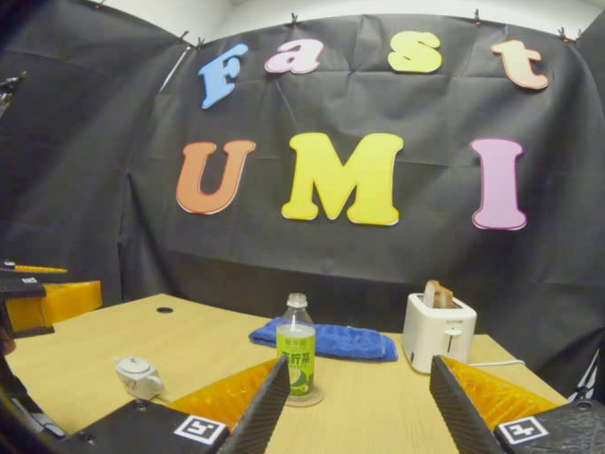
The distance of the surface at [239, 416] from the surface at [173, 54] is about 168.0 cm.
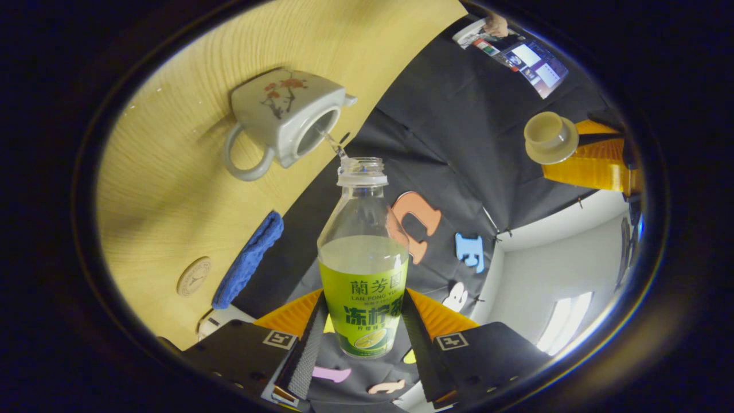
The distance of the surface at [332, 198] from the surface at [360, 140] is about 34.8 cm.
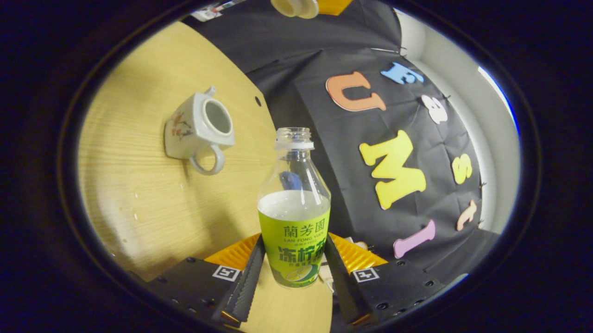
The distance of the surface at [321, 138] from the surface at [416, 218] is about 65.7 cm.
